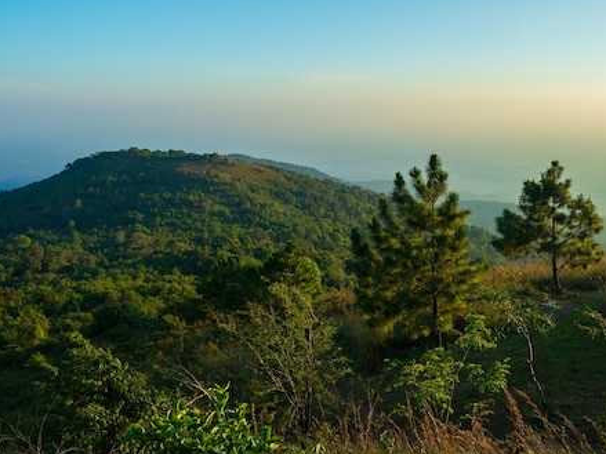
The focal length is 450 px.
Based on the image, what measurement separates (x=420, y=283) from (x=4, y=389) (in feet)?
77.4

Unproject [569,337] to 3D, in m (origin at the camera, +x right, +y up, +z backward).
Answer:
(5.37, -2.23, -9.62)

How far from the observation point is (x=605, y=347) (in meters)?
8.83

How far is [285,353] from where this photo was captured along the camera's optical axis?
758 cm

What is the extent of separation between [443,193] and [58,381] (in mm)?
8328

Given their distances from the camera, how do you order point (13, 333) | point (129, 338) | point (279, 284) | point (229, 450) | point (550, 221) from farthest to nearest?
point (13, 333), point (129, 338), point (550, 221), point (279, 284), point (229, 450)

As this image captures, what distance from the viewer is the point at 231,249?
217ft

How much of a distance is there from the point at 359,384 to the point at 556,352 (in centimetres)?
450

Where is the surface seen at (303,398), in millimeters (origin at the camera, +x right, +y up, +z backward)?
(-17, -3034, -8124)

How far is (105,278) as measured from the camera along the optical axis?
56237mm

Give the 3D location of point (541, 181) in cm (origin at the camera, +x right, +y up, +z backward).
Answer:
(655, 126, -1294)

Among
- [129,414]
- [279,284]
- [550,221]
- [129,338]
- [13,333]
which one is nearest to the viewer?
[129,414]

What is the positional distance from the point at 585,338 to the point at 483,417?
129 inches

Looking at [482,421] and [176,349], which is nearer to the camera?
[482,421]

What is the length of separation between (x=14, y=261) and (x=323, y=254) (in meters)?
52.3

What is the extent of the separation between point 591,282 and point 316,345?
9539 mm

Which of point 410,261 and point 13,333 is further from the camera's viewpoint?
point 13,333

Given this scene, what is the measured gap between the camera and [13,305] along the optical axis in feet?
142

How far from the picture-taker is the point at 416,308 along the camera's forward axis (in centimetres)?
1068

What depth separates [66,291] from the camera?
46.6 meters

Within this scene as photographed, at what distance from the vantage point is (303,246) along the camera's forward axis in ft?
203

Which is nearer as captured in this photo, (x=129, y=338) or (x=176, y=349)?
(x=176, y=349)

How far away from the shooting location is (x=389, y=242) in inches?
424
